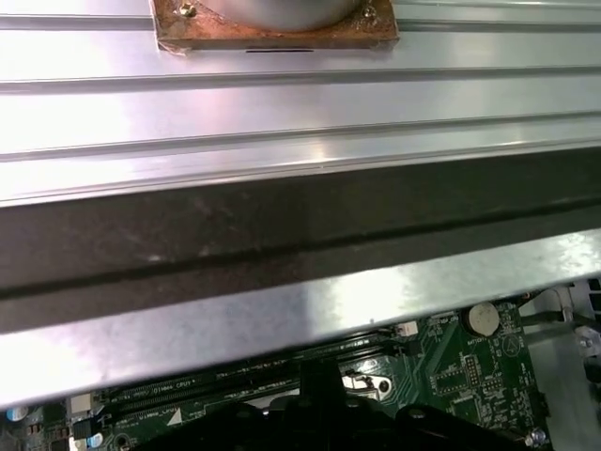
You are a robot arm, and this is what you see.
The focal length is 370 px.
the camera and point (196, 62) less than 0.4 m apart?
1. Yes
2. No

1.

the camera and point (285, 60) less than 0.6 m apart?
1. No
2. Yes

2.

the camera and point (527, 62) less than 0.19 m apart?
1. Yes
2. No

2.

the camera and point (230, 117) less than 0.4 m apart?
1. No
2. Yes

2.

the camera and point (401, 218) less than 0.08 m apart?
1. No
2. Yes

2.

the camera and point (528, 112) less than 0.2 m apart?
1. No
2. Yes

1.

